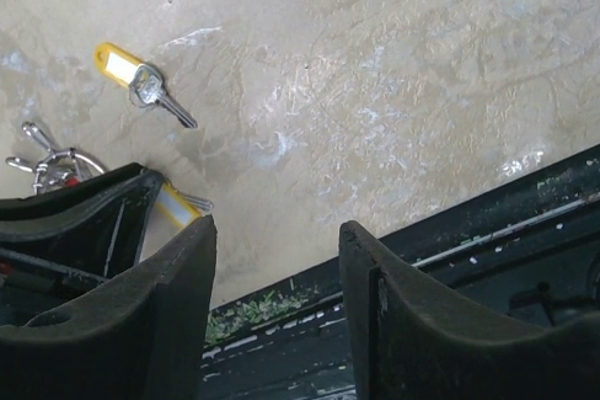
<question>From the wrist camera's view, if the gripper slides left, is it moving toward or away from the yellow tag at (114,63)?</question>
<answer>toward</answer>
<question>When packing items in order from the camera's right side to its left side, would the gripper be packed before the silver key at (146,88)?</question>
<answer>yes</answer>
